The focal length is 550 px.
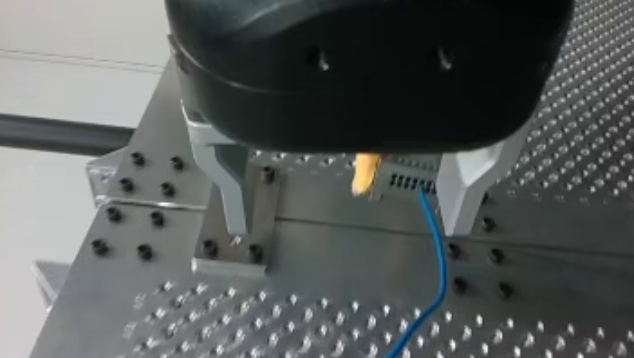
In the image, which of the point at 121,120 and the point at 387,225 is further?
the point at 121,120

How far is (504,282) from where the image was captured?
372mm

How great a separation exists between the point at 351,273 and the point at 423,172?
0.098 m

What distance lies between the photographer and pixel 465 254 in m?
0.393

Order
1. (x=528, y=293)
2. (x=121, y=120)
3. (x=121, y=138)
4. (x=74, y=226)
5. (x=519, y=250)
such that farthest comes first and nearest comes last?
1. (x=121, y=120)
2. (x=74, y=226)
3. (x=121, y=138)
4. (x=519, y=250)
5. (x=528, y=293)

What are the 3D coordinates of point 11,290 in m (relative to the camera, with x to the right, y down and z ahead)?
(-0.646, 0.235, 1.152)

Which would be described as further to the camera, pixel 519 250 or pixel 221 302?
pixel 519 250

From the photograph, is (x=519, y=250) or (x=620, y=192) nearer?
(x=519, y=250)

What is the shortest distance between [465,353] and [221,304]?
0.152 m

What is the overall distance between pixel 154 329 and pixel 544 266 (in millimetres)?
268

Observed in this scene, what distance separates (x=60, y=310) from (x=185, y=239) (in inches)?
3.46

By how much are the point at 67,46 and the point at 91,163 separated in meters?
1.383

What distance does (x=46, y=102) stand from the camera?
154.3 cm

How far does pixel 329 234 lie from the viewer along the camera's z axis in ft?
1.290

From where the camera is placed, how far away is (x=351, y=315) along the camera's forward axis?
344 mm

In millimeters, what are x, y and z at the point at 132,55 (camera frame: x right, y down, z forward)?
(-558, -375, 1670)

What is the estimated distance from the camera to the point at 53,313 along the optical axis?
32.3 cm

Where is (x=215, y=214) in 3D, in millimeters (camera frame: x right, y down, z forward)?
(-72, 25, 388)

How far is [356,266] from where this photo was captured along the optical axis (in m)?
0.374

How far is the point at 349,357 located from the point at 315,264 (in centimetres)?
7.1

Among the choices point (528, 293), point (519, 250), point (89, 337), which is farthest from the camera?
point (519, 250)

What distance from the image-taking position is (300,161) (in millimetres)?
449

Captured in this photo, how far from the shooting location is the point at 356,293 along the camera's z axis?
0.357 m
